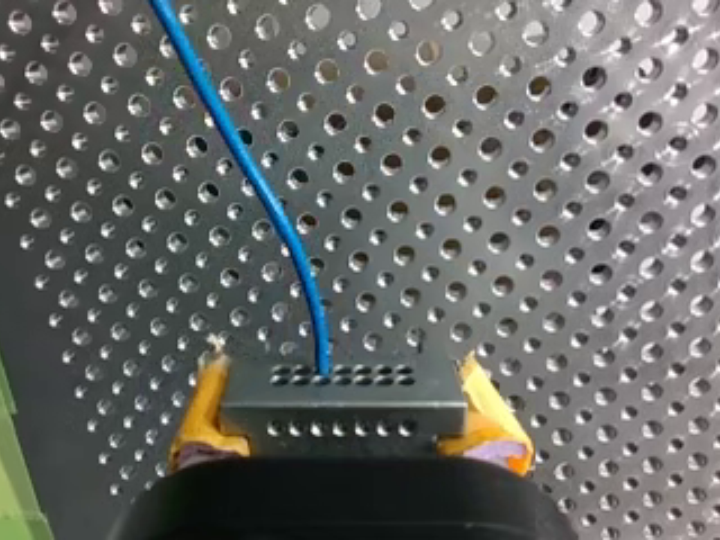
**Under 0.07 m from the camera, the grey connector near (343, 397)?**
no

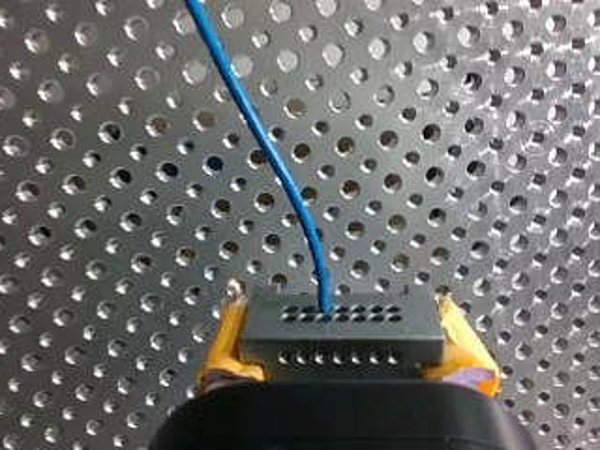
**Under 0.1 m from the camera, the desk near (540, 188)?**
no

